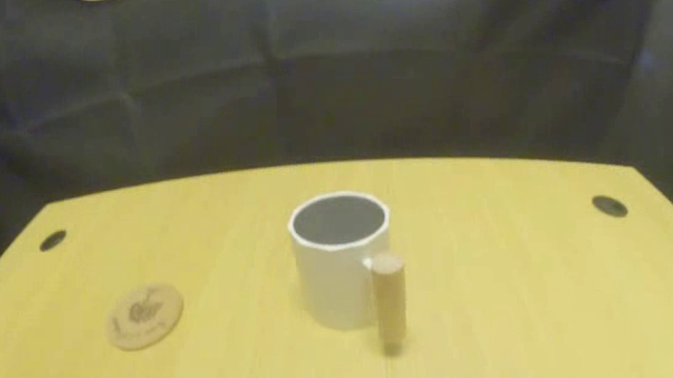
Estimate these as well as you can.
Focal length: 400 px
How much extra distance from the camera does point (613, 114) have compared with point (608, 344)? Roughly 31.6 centimetres.
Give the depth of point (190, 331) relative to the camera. 33.6 centimetres, roughly.
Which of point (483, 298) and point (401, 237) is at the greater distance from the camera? That would be point (401, 237).
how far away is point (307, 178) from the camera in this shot Close to 60.7 centimetres.
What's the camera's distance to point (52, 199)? Depth: 80.1 centimetres.
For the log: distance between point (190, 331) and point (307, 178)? Straight line: 33.4 centimetres.
